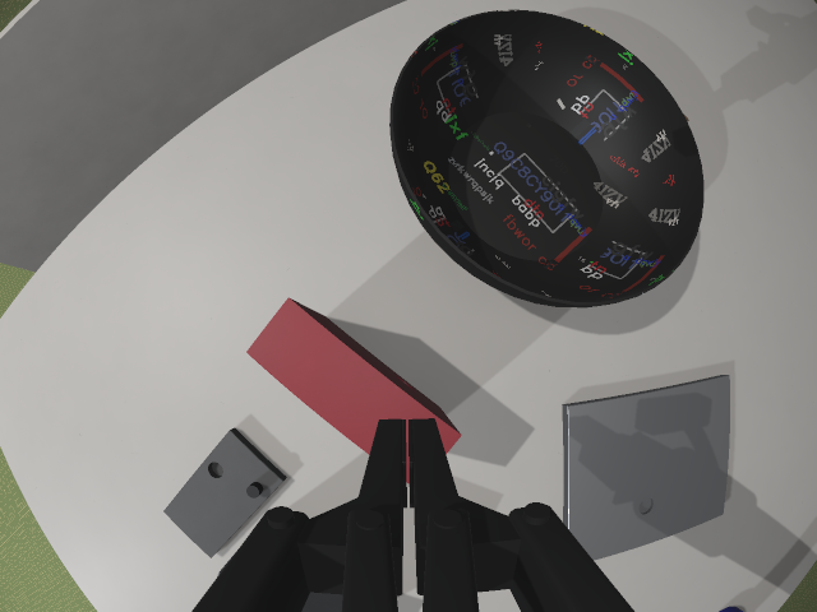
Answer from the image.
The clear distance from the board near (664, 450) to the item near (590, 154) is 88 mm.
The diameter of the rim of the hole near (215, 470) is 14 mm.
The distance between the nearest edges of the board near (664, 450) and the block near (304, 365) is 101 mm.
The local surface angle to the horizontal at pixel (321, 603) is 90°.
